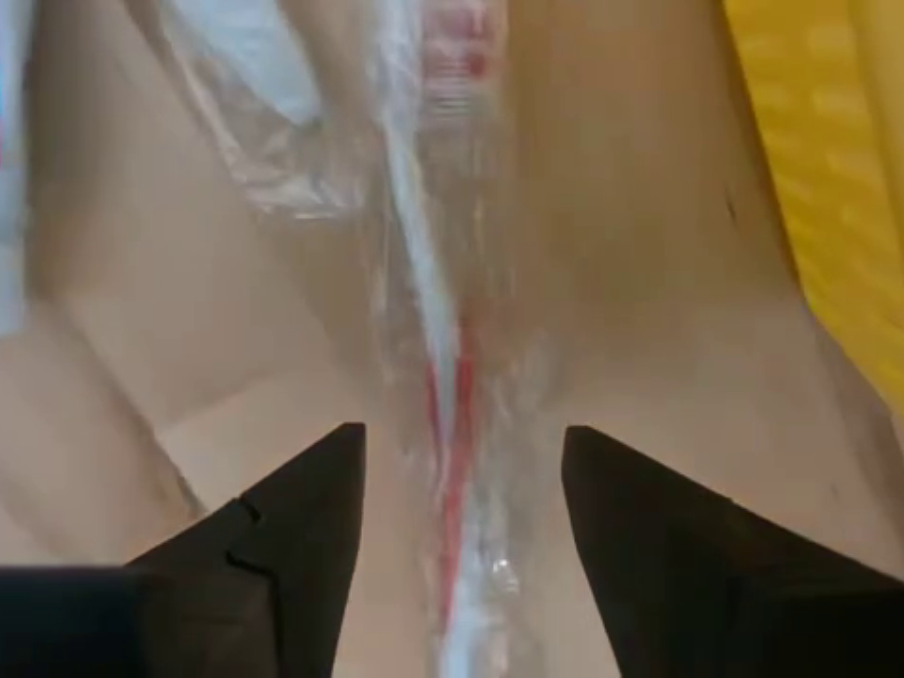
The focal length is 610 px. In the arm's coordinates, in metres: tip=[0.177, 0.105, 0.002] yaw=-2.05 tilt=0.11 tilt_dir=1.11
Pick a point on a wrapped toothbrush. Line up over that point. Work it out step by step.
Wrapped toothbrush: pixel (452, 407)
Spot straight below the gripper: (480, 408)
Offset right in the image ≈ -0.006 m
Offset up in the image ≈ 0.000 m
Image right, in the arm's axes = (cos(yaw), sin(yaw)) = (cos(-2.05), sin(-2.05)) = (-0.461, -0.887)
Image up, in the arm's axes = (-sin(yaw), cos(yaw)) = (0.887, -0.461)
Move = offset right * image right + offset up * image up = -0.006 * (-0.461, -0.887) + 0.000 * (0.887, -0.461) = (0.003, 0.005) m
Goal = tip + move = (0.177, 0.105) + (0.003, 0.005) = (0.180, 0.110) m
Length of the move = sqrt(0.003^2 + 0.005^2) = 0.006 m
Lined up before the move (within 0.02 m)? 0.006 < 0.02, so yes
